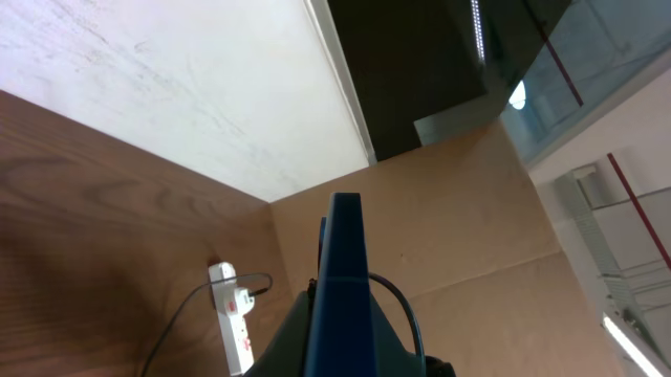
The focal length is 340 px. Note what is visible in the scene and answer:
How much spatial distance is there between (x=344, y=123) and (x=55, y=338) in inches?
22.92

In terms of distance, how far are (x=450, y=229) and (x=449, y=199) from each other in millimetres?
88

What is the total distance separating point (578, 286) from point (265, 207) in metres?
0.899

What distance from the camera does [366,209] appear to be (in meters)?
1.050

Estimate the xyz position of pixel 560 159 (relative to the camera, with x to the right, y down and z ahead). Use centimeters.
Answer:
(167.9, -22.2, 255.5)

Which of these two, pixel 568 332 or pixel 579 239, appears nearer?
pixel 568 332

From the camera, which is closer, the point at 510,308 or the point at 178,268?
the point at 178,268

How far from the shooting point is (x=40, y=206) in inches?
14.97

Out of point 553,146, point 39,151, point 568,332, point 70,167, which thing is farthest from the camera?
point 553,146

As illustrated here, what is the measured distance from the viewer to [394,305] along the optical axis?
96.5 centimetres

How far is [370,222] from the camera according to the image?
3.412 feet

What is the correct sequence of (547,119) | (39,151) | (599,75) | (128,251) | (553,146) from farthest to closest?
(547,119)
(553,146)
(599,75)
(128,251)
(39,151)

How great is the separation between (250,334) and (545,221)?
801 mm

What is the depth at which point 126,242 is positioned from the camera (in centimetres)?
48.6

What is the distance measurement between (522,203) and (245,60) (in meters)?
0.814

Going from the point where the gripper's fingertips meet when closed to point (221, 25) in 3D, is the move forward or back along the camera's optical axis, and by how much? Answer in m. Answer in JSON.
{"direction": "forward", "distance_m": 0.303}

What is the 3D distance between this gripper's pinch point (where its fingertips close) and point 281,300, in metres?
0.939

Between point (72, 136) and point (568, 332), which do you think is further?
point (568, 332)

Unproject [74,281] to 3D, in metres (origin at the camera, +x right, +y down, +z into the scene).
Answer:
(-0.305, 0.107, 0.390)

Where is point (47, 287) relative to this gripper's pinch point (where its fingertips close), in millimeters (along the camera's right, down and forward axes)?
(-309, 72, 264)

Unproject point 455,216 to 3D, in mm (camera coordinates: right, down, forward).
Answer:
(335, 78, 972)

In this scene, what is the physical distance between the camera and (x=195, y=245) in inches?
25.71

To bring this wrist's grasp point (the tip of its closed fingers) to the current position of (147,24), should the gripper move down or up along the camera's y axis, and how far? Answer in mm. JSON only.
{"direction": "up", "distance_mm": 213}

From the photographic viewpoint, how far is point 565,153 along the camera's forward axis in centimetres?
246.6

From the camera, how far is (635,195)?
2.433 meters

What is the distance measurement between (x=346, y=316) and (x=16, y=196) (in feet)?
1.487

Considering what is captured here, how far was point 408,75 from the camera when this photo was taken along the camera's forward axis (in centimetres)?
71.5
